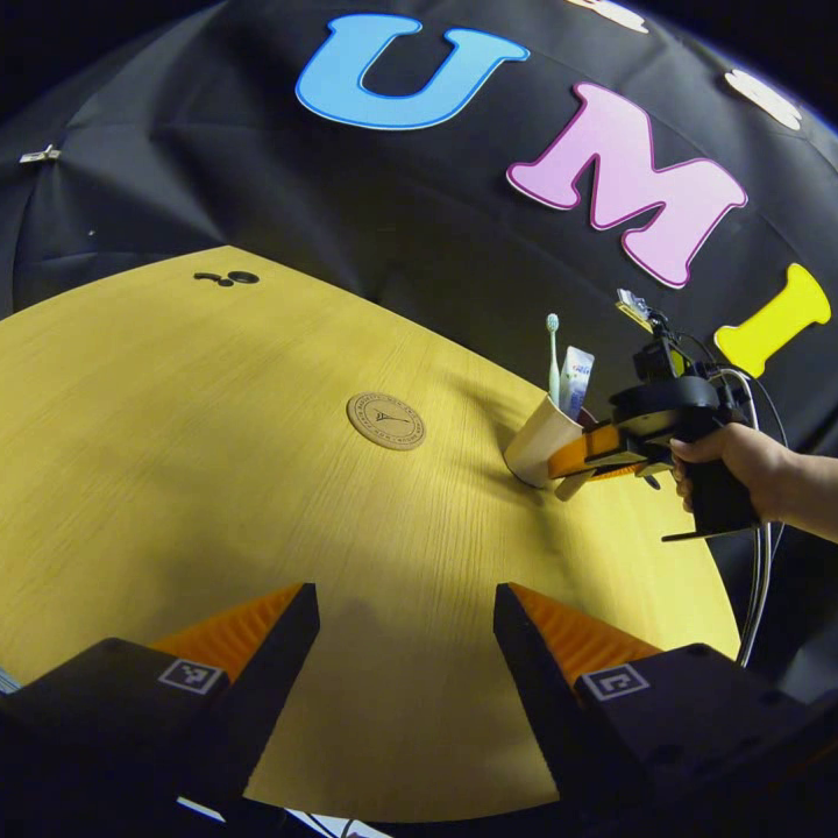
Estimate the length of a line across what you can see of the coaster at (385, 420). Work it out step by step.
Actual span: about 9.0 cm
Edge pixels: (351, 399), (421, 441)
Span in pixels = sqrt((421 - 351)^2 + (441 - 399)^2) = 82 px
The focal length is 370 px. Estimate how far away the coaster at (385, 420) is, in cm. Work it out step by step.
Distance from the camera = focal length * actual span / span in pixels = 370 * 9.0 / 82 = 40.6 cm
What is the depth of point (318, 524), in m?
0.259
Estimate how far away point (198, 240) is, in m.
0.528
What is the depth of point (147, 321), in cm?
32.8
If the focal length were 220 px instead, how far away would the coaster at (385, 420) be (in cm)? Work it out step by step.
Distance from the camera = focal length * actual span / span in pixels = 220 * 9.0 / 82 = 24.1 cm
